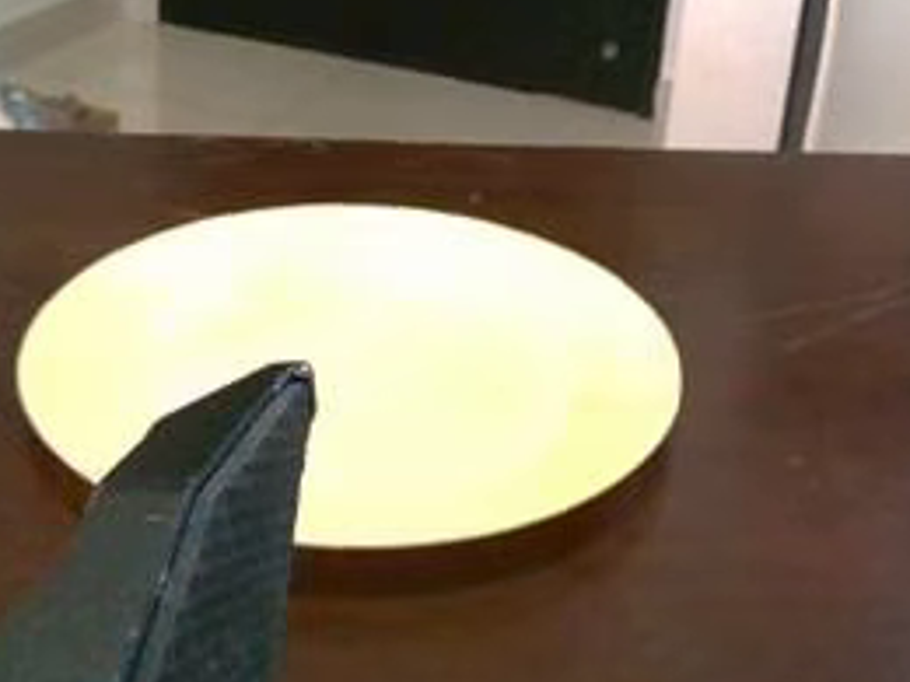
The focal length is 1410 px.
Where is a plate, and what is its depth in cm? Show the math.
Location: (502, 382)
Opposite edges: (19, 377), (680, 377)
Span in pixels = 680 - 19 = 661 px
Actual span: about 21.0 cm
Depth = focal length * actual span / span in pixels = 1410 * 21.0 / 661 = 44.8 cm
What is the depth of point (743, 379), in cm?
50.7
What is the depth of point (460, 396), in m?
0.477
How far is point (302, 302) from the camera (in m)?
0.520
